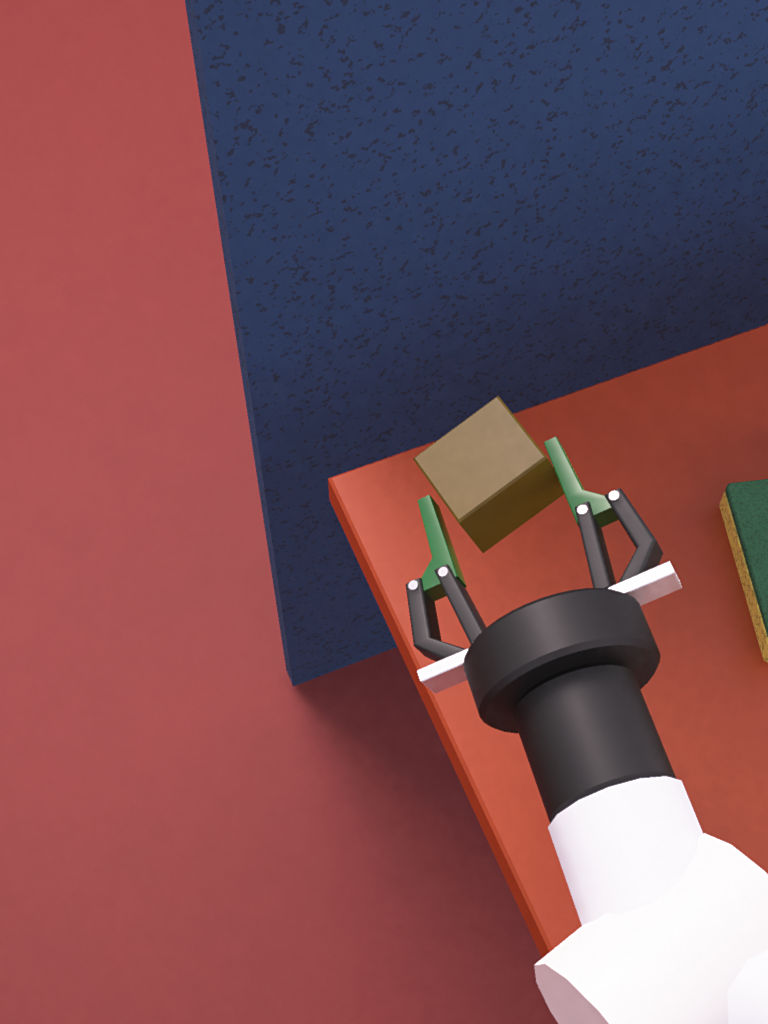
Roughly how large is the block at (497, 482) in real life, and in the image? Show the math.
Physical span ~ 5.4 cm
Edges: (456, 427), (526, 521)
Apparent span = sqrt((526 - 456)**2 + (521 - 427)**2) = 117 px
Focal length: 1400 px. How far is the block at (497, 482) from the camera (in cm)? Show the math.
Depth = focal length * physical span / apparent span = 1400 * 5.4 / 117 = 64.6 cm
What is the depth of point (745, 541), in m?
0.822
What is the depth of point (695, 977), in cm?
49.2
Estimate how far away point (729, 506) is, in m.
0.843
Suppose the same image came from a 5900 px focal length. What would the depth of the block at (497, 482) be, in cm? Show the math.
Depth = focal length * physical span / apparent span = 5900 * 5.4 / 117 = 272.3 cm
